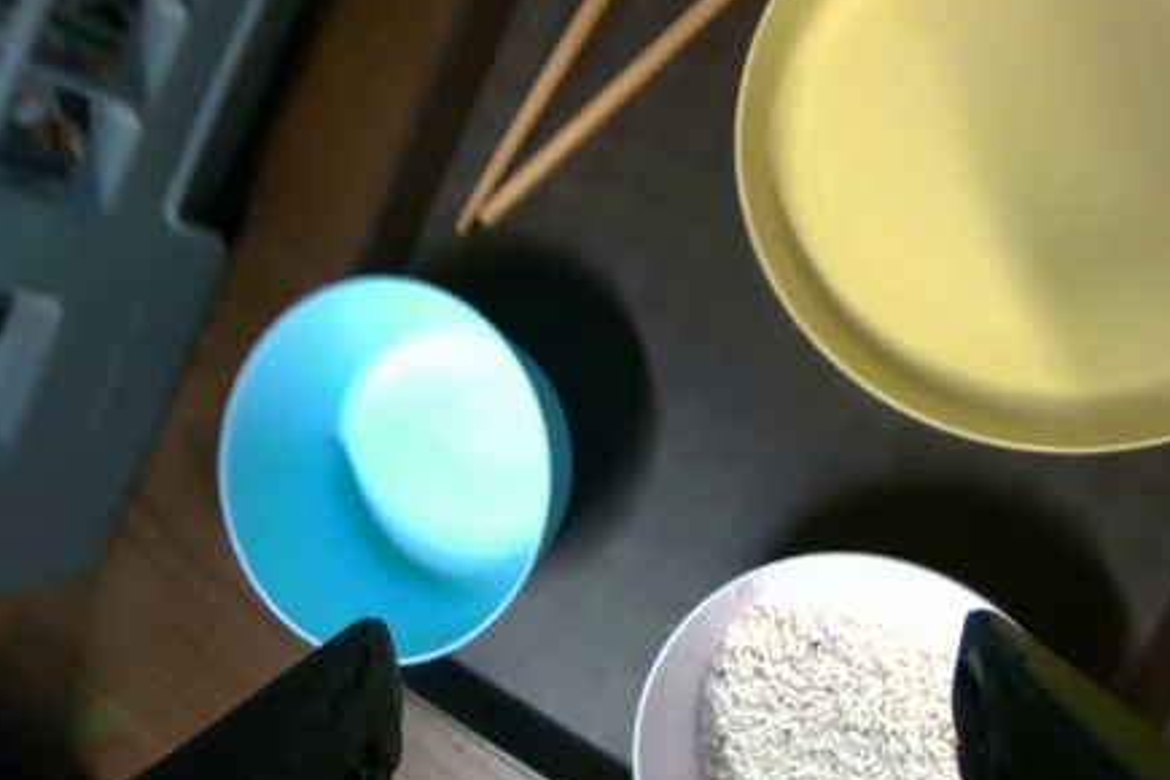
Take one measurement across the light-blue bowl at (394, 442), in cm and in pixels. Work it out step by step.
Real size ≈ 11.7 cm
Edge pixels: (277, 615), (491, 328)
Apparent size = sqrt((491 - 277)^2 + (615 - 328)^2) = 358 px
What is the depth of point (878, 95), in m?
0.279
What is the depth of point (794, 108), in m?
0.283
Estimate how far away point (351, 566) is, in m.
0.307
